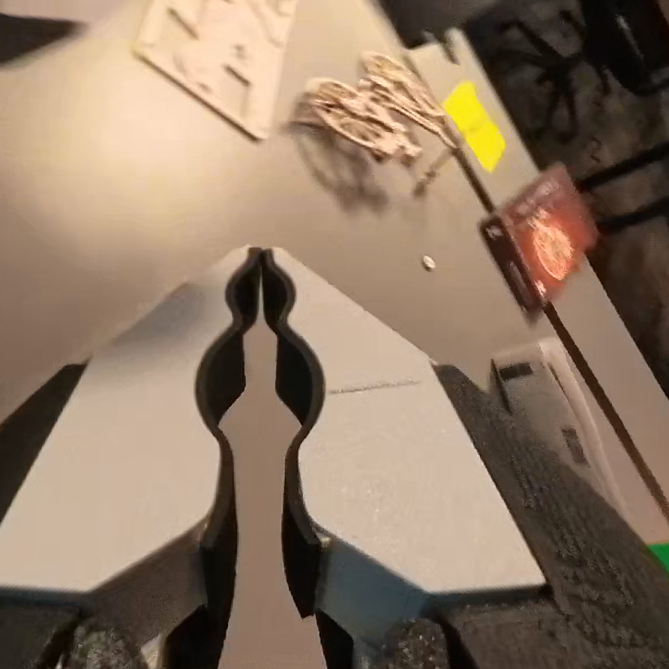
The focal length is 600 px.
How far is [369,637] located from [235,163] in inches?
12.36

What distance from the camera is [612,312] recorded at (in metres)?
0.741

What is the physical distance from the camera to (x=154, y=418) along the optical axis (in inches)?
3.34

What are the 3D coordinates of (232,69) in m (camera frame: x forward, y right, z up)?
(0.370, -0.067, 0.169)

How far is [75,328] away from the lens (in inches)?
9.64

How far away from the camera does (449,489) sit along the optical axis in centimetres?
7.9

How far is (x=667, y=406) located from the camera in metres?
0.774

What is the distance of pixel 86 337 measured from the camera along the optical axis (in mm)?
248

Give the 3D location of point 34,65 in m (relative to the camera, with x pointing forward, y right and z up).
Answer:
(0.266, -0.144, 0.128)

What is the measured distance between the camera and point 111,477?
7.6 centimetres

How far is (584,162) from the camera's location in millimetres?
3231

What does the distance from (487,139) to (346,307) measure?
0.586 m

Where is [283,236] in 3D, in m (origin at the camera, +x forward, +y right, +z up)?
(0.362, -0.034, 0.060)

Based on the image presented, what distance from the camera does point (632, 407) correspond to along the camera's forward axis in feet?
2.263
